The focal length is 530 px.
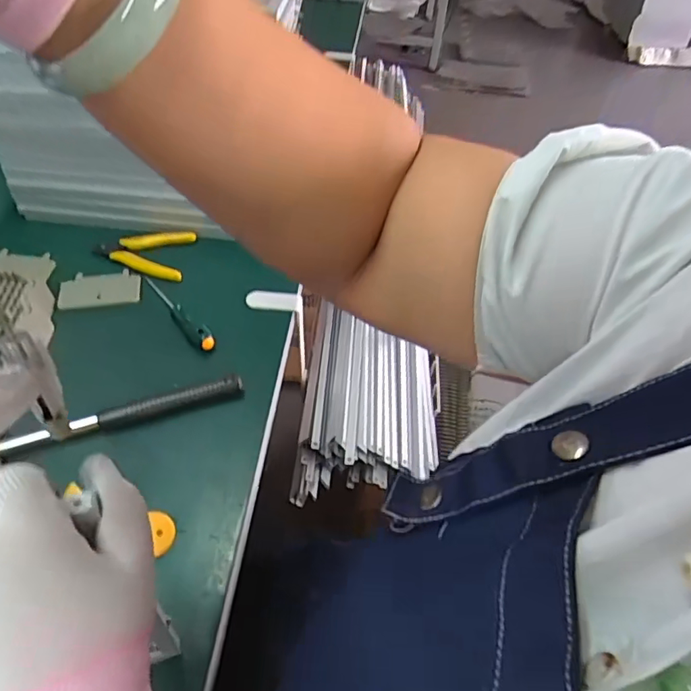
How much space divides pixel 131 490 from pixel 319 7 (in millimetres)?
1410

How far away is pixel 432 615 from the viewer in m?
0.24

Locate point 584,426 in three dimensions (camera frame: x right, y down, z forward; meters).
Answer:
(0.099, 0.033, 0.218)

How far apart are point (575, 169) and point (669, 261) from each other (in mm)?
64

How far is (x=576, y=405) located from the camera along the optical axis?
0.752 ft

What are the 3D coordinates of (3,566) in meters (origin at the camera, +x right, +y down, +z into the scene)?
(-0.133, 0.086, 0.205)

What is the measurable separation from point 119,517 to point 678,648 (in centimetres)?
22.3

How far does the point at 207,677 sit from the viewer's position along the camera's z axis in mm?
398

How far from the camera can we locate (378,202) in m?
0.27

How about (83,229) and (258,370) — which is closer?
(258,370)

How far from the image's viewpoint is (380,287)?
0.972 feet

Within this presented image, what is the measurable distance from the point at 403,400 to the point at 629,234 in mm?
439

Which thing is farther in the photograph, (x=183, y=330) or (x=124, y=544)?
(x=183, y=330)

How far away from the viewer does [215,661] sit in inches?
16.06

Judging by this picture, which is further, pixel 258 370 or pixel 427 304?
pixel 258 370

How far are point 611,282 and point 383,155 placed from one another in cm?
12.1

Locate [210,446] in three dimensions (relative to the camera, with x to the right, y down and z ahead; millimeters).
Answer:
(-131, 98, 511)

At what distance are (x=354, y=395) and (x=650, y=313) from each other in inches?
17.37

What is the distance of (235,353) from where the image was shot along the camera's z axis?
550mm

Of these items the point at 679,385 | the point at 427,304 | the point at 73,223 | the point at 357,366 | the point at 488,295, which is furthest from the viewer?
the point at 73,223

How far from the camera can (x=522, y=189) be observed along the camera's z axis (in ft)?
0.76

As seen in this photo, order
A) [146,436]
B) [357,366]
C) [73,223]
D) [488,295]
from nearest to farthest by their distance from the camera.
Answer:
[488,295] → [146,436] → [357,366] → [73,223]

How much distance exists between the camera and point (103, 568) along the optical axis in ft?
0.75
